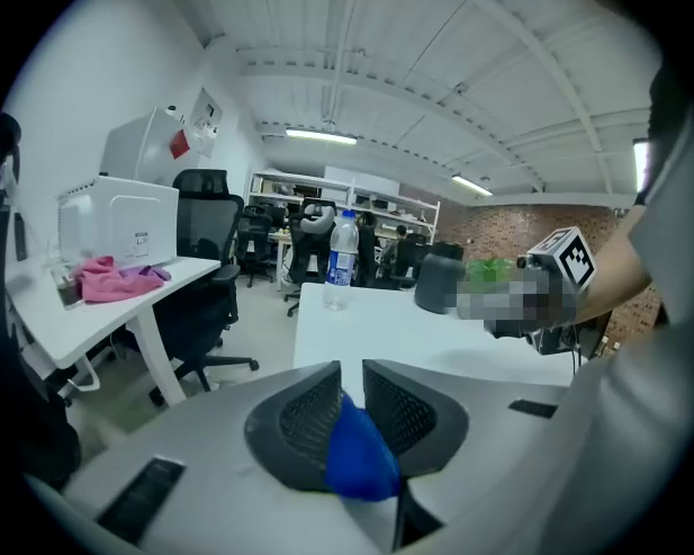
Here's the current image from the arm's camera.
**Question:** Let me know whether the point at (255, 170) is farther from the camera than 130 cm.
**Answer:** Yes

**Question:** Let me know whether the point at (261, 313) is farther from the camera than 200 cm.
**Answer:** No

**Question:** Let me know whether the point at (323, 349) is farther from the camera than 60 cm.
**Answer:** No

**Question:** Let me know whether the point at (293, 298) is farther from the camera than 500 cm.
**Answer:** No

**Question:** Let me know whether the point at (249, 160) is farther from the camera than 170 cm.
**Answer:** Yes

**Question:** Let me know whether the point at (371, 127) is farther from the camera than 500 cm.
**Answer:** No

